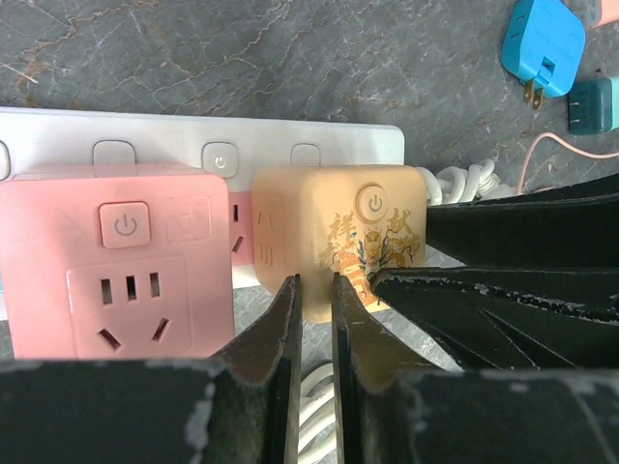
Along the optical axis, what's the offset from the beige cube plug at (333, 232) to the white power strip at (149, 135) (inches)? Digits only.
1.0

Report the depth value at the pink cube adapter at (110, 261). Measure in inches. Digits only.
4.6

How far off is the surface at (100, 93) from whoever took this picture (inches)? Digits only.
7.4

The surface at (47, 169) and the blue adapter at (544, 43): which one is nearer to the camera?
surface at (47, 169)

Need depth of the surface at (555, 316) from the camera. Measure in inches. Digits only.
4.4

For this image, determine the depth of the surface at (437, 217). Measure in inches. Digits only.
6.6

